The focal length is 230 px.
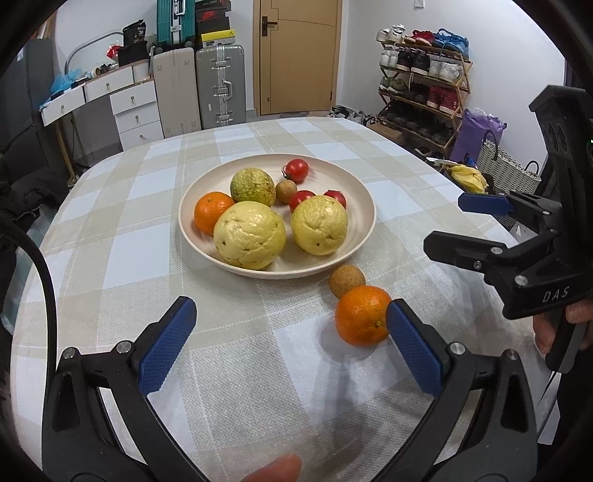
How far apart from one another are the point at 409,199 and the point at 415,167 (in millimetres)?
151

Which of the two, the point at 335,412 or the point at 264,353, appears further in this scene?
the point at 264,353

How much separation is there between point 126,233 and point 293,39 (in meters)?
2.826

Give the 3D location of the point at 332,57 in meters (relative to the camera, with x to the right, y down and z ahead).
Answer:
(0.533, -2.241, 2.243)

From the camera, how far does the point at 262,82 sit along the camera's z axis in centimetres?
222.9

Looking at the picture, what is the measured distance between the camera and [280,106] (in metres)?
2.521

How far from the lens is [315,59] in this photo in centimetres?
220.9

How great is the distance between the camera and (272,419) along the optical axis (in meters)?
0.122

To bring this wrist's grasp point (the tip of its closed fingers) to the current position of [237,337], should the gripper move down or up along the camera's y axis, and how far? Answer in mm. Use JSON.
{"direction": "down", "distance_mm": 52}

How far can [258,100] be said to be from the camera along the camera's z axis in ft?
7.760

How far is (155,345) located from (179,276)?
0.525 ft

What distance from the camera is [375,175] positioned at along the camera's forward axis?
1.256 feet

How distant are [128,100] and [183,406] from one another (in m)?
2.134

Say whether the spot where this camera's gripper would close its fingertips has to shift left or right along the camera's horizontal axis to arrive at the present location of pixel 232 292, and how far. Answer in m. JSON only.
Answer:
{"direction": "left", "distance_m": 0.055}

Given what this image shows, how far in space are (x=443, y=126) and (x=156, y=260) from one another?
6.816 ft

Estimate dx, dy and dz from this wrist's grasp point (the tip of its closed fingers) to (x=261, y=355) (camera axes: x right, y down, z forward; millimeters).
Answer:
(-23, 63, 30)

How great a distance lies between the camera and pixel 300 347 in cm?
16.7

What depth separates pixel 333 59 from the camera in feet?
7.453

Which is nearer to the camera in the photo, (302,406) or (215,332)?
(302,406)

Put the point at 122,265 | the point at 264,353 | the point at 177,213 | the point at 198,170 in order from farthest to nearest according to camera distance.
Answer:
the point at 198,170, the point at 177,213, the point at 122,265, the point at 264,353

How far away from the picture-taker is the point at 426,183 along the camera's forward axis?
1.238 ft

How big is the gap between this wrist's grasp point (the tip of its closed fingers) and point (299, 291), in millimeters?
81

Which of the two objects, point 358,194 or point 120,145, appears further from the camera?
point 120,145

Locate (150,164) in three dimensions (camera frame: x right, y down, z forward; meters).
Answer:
(-0.301, -0.146, 0.406)

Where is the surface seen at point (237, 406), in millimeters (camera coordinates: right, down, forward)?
(-39, 128, 127)

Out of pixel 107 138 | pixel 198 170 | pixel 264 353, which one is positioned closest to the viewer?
pixel 264 353

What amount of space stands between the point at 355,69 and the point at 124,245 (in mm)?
3002
